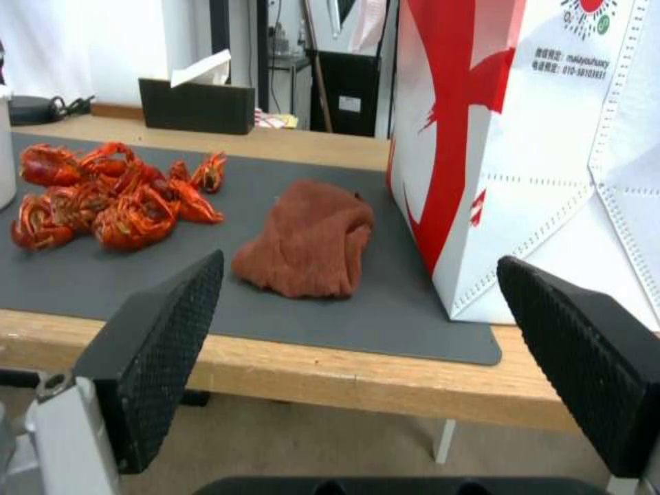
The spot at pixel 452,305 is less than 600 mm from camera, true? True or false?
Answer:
True
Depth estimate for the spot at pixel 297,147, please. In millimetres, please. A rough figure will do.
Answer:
Seen from the camera, the spot at pixel 297,147 lies at a depth of 732 mm.
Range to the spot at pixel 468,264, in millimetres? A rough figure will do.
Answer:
The camera's distance to the spot at pixel 468,264 comes out to 275 mm.
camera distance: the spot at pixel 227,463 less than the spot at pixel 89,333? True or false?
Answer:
False
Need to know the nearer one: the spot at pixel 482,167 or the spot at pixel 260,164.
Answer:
For the spot at pixel 482,167 versus the spot at pixel 260,164, closer to the camera is the spot at pixel 482,167.
